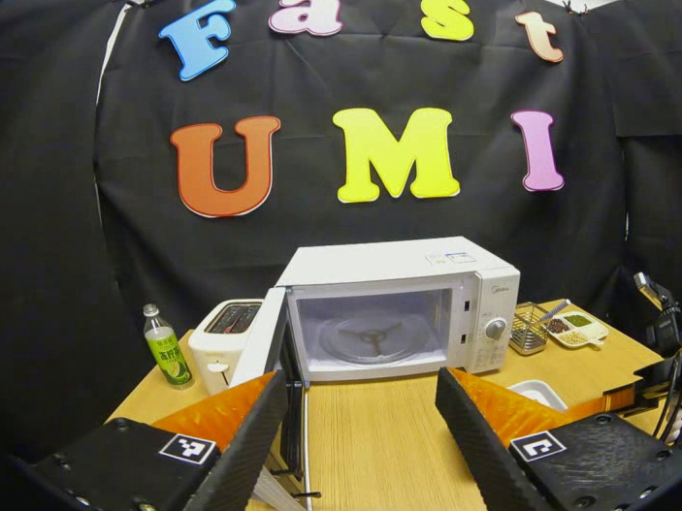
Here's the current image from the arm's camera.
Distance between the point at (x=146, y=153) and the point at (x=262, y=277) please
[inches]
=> 20.0 in
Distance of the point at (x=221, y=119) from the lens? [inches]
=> 27.8 in
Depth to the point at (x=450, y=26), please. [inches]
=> 26.2 in
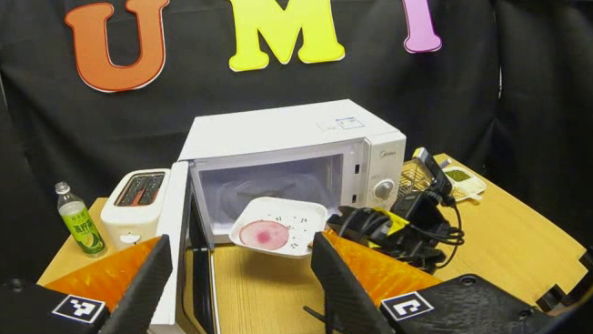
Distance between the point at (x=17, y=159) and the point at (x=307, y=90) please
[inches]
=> 34.9 in
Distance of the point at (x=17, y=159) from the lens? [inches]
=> 21.2 in
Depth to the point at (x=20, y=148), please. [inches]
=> 21.4 in
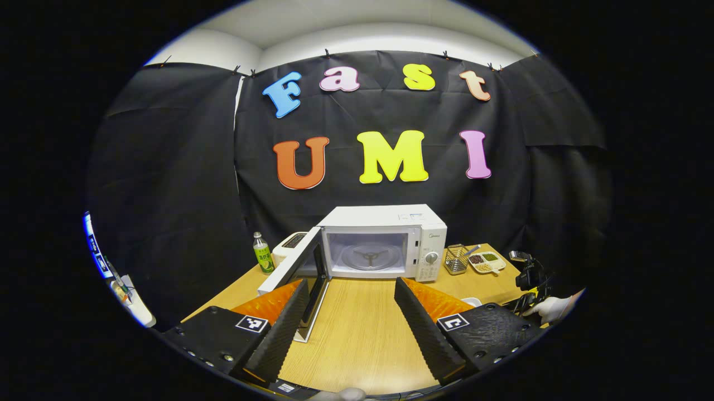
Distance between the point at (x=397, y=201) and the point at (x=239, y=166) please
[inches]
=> 34.1 in
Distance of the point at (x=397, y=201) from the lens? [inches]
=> 33.1 in
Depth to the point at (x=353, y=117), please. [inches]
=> 31.3 in
